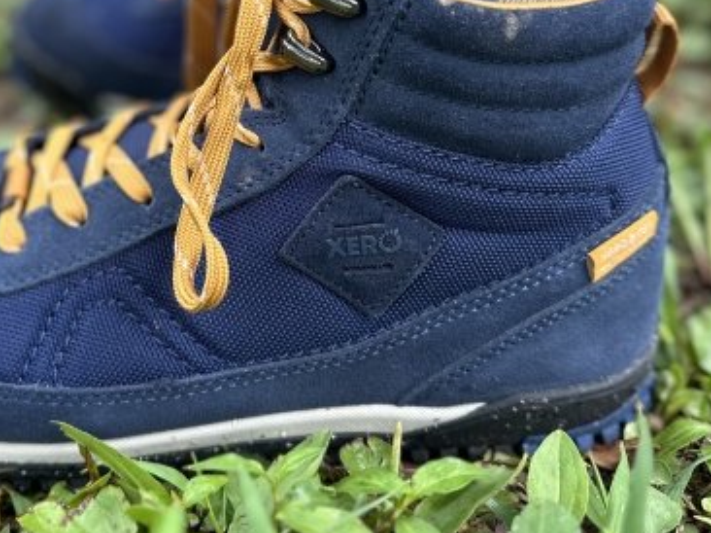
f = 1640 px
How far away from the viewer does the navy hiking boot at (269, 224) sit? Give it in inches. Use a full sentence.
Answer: From where the picture was taken, the navy hiking boot at (269, 224) is about 19.9 inches away.
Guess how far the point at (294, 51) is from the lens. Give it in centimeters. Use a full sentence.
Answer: From the lens, the point at (294, 51) is about 49.7 centimeters away.
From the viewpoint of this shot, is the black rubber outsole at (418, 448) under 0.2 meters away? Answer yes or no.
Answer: No.
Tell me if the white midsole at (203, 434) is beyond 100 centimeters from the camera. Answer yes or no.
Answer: No.
